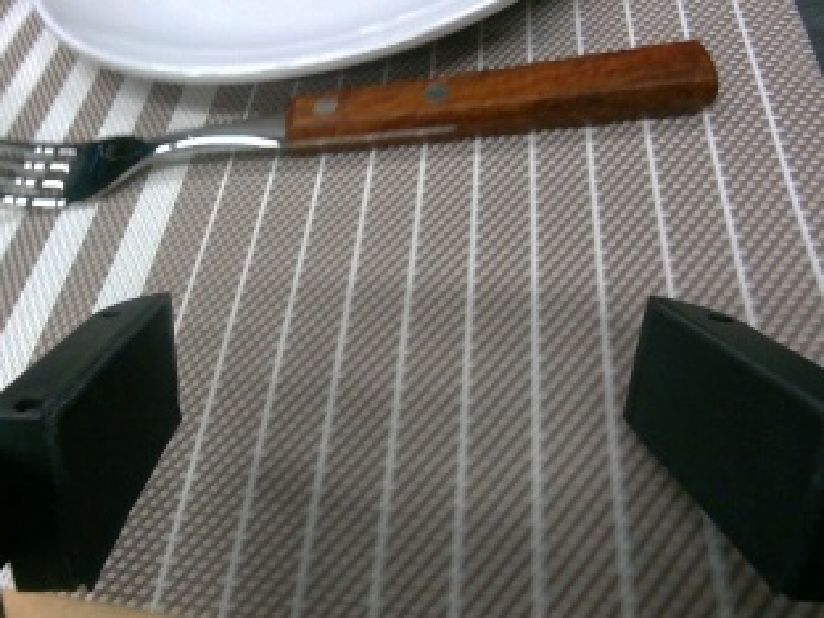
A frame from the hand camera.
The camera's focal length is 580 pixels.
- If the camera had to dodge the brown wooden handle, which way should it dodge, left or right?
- left
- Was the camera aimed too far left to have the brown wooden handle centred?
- yes
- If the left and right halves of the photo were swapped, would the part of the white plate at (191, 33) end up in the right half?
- yes
